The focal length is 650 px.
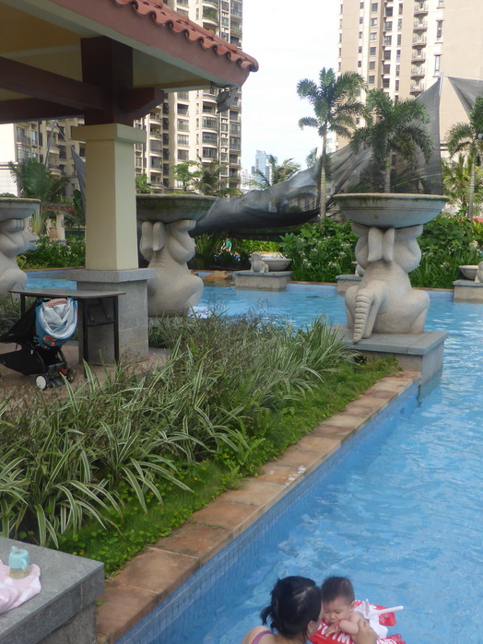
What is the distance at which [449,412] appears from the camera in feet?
20.6

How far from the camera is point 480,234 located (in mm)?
16906

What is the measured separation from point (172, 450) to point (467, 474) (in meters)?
2.28

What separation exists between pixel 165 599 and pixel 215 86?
4.94 m

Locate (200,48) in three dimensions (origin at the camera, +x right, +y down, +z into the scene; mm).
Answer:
(-336, -2262, 5568)

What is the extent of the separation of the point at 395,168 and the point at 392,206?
442 inches

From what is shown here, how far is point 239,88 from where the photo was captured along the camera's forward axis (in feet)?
20.1

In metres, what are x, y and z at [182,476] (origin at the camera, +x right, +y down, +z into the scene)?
(-0.34, 0.89, 3.70)

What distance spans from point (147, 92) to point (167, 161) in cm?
7102

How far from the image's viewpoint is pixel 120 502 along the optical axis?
10.5 feet

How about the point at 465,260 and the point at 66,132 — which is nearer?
the point at 465,260

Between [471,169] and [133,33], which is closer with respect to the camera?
[133,33]

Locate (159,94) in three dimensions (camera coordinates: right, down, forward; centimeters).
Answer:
(-76, -209, 617)

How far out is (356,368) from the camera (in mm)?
6830

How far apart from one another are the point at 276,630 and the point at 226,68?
498 centimetres

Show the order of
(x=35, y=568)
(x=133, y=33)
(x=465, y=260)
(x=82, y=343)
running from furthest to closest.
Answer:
(x=465, y=260), (x=82, y=343), (x=133, y=33), (x=35, y=568)

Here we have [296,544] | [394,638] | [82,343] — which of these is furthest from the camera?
[82,343]

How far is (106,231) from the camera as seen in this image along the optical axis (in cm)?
623

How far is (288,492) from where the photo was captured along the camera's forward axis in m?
3.85

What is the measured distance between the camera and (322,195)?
59.5 ft

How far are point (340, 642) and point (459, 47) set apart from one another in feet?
167

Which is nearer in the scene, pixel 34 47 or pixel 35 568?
pixel 35 568

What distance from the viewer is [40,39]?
6.34 m
